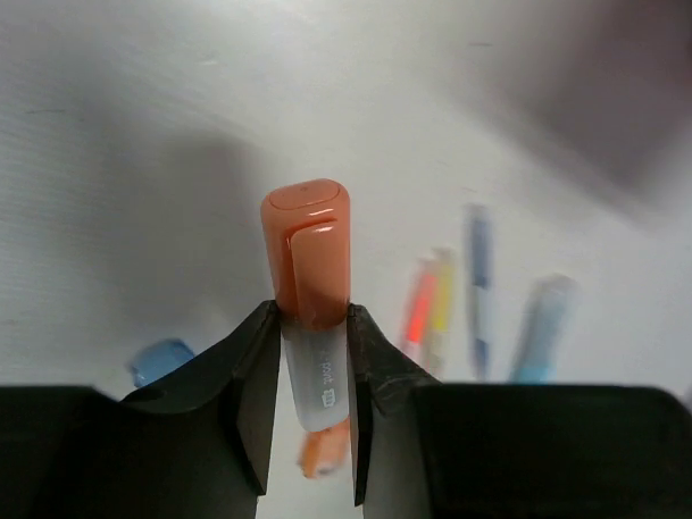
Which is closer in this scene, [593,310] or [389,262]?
[389,262]

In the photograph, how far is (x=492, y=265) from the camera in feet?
0.932

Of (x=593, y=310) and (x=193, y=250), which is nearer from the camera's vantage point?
(x=193, y=250)

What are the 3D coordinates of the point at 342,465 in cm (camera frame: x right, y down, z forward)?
(-0.3, 15.5, 33.4)

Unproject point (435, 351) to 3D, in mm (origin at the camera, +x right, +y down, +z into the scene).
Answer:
(61, 63, 306)

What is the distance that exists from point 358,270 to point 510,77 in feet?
0.392

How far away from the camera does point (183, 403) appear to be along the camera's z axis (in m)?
0.065

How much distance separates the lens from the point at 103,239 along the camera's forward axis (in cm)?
17.1

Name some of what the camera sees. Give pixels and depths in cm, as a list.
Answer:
- stubby marker (307, 254): 11.9 cm

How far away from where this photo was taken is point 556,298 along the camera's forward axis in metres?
0.338

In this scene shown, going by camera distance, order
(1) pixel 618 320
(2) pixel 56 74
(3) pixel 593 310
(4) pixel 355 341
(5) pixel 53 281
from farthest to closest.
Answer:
(1) pixel 618 320 → (3) pixel 593 310 → (5) pixel 53 281 → (2) pixel 56 74 → (4) pixel 355 341

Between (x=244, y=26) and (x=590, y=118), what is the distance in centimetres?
19.8

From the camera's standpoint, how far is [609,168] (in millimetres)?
283

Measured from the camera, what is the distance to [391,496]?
57mm

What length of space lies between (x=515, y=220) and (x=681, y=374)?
17.95 inches

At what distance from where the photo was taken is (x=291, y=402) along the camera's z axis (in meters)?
0.271

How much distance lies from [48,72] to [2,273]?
7.7cm

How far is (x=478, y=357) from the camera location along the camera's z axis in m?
0.335
